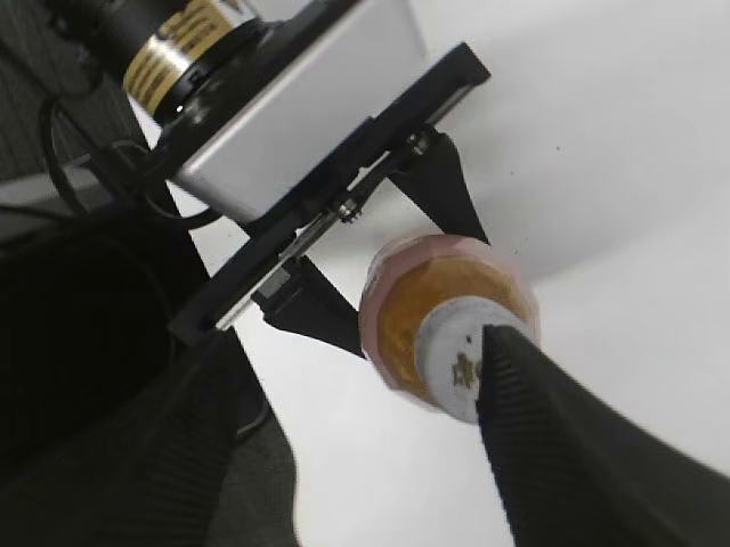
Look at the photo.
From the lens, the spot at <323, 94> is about 13 centimeters away.
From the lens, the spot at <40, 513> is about 6 centimeters away.
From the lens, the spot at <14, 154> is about 113 centimeters away.
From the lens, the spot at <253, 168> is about 13 centimeters away.
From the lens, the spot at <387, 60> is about 14 centimeters away.
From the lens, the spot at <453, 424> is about 35 centimeters away.
